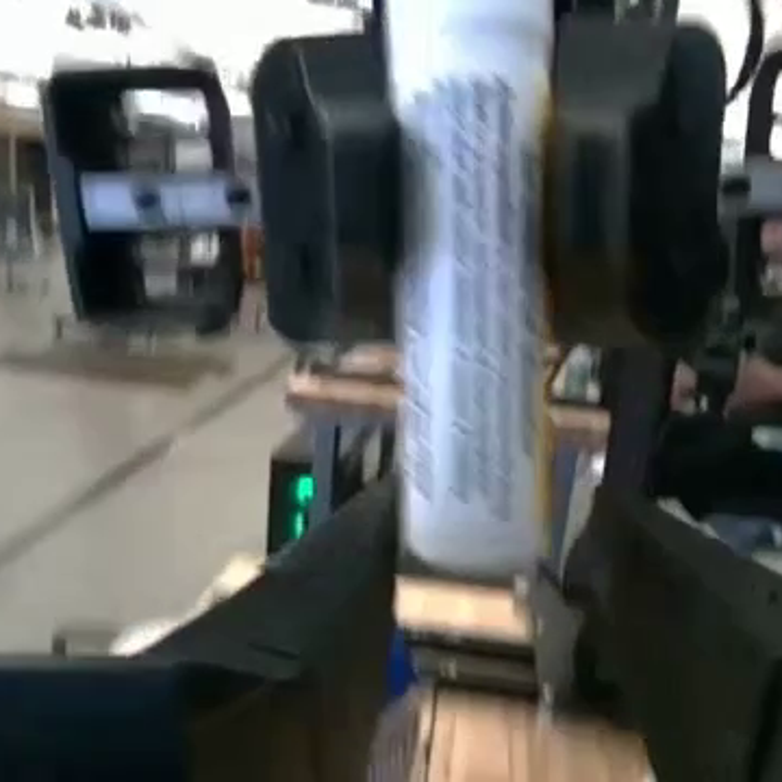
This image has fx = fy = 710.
> what's the in-plane offset to the printed label seen at x=472, y=326 from the tool tip's line
Use centimeters. No need to be exact.
left: 1 cm and up: 3 cm
